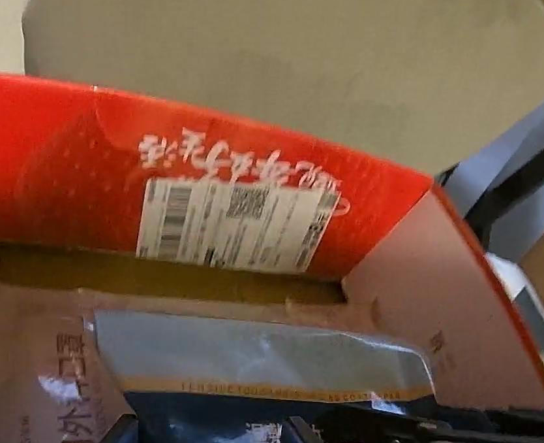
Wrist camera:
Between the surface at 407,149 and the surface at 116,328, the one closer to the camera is the surface at 116,328.
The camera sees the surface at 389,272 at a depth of 355mm.
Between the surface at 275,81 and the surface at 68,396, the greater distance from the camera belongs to the surface at 275,81.
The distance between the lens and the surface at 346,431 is 160mm.
